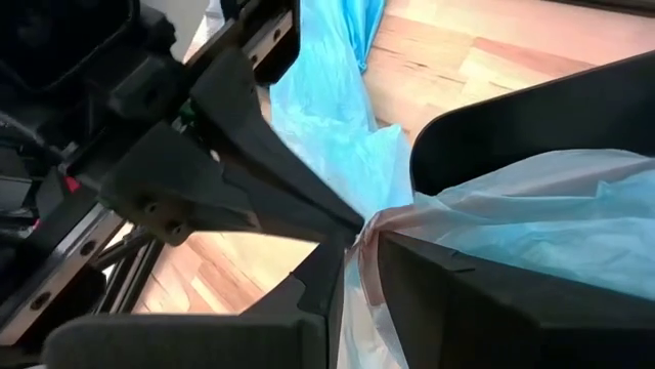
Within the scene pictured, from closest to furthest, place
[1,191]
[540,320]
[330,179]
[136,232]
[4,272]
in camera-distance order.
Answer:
[540,320]
[4,272]
[330,179]
[136,232]
[1,191]

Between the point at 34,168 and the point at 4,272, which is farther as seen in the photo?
the point at 34,168

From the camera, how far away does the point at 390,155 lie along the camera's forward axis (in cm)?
30.3

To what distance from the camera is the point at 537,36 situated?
1.115 ft

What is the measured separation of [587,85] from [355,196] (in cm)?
23.4

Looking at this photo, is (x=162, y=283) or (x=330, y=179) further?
(x=162, y=283)

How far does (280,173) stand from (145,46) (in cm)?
6.6

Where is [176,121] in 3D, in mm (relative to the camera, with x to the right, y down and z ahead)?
(-59, -25, 129)

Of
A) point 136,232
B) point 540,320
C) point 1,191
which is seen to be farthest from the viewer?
point 1,191

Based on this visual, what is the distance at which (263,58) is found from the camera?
170mm

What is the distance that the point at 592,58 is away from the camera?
1.029ft

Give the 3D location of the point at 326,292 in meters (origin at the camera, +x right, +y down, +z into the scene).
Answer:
(0.000, 0.021, 0.065)

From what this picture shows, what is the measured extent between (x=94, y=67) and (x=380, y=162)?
0.242 m

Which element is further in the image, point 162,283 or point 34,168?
point 34,168

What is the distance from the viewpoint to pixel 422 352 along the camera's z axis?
7.6 cm

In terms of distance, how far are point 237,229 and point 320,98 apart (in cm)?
24.5

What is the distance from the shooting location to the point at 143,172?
10.2 cm

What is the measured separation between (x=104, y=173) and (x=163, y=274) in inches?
20.84

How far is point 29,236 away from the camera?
0.110 metres

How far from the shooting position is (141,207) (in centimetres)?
10.8

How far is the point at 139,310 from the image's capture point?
58.0cm

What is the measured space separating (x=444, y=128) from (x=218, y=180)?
0.097 m

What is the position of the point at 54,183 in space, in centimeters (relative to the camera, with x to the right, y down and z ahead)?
(-147.7, -1.5, 176.8)
